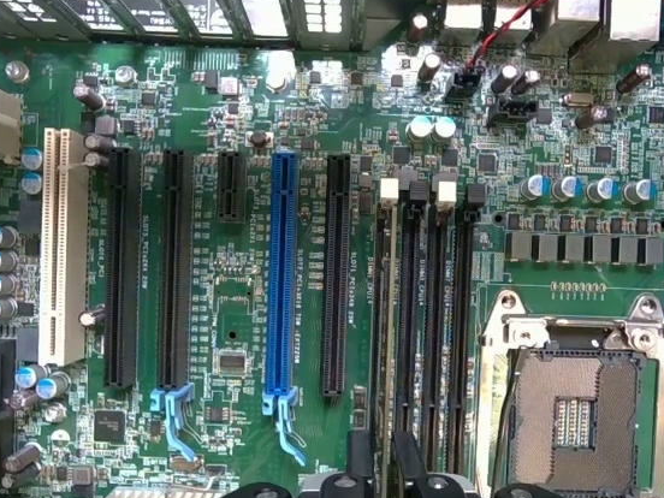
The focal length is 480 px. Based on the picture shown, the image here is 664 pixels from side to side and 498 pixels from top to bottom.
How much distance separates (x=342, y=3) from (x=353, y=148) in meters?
0.052

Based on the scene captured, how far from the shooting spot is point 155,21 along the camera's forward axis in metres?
0.176

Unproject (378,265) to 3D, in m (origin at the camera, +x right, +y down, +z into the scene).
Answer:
(0.018, 0.006, 0.185)

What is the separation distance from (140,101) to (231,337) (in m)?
0.100

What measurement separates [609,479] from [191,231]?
7.57 inches

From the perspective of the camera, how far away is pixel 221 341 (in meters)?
0.187

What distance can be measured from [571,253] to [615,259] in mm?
17

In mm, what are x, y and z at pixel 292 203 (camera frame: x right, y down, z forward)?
(-15, -17, 179)

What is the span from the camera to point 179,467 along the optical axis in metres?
0.185

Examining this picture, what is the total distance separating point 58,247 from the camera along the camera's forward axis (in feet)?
0.571

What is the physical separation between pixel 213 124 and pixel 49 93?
6.5cm

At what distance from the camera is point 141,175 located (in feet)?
0.619

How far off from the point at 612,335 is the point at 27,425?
235 mm

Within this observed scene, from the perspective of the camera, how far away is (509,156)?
18.6cm

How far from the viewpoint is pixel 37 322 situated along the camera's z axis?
0.188m

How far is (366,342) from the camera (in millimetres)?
185

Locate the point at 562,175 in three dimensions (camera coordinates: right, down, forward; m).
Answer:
(0.092, -0.029, 0.186)

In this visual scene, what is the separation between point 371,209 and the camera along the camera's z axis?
187 mm
